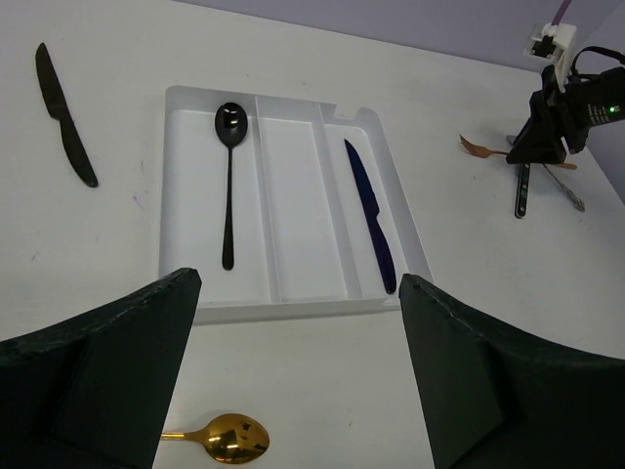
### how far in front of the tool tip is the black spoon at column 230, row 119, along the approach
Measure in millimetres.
295mm

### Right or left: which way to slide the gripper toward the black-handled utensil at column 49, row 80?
left

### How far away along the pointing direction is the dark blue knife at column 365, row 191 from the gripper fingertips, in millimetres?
259mm

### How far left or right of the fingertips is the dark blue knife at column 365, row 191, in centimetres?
right 6.8cm

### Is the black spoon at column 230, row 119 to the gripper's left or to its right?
left

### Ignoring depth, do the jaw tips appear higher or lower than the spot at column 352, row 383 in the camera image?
higher

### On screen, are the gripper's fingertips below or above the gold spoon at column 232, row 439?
above

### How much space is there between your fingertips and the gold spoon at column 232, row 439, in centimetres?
20.8cm

